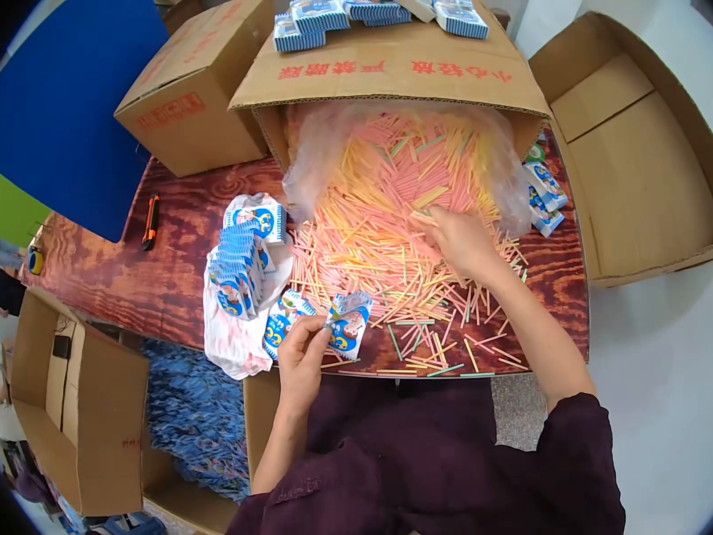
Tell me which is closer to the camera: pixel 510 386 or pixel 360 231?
pixel 360 231

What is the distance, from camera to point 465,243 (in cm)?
31.9

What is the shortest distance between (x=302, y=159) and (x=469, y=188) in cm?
27.5

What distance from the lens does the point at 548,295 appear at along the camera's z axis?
0.415m

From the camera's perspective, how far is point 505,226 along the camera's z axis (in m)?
0.439

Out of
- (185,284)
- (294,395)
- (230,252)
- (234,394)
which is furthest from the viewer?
(234,394)

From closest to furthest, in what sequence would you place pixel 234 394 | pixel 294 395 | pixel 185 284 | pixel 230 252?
1. pixel 294 395
2. pixel 230 252
3. pixel 185 284
4. pixel 234 394

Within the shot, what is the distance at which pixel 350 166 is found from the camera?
424 mm

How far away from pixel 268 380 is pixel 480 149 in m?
0.539

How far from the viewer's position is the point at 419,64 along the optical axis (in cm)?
25.6

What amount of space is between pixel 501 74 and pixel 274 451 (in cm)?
58.5

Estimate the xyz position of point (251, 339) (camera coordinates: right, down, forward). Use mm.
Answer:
(-180, 123, 439)

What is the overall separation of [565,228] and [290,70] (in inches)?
22.36

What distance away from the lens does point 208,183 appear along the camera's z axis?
0.550 m

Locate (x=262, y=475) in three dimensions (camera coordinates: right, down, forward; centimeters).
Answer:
(-14.4, 30.7, 30.7)

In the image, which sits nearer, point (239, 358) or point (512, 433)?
point (239, 358)

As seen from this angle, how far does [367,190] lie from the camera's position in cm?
43.1

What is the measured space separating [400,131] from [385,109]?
0.047 metres

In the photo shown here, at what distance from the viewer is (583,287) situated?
0.411m

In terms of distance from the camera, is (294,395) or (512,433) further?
(512,433)

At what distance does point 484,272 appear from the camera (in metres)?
0.303

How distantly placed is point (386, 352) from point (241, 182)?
1.472ft

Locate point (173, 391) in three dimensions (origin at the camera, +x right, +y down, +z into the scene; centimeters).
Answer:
(-51.5, 34.4, 58.9)
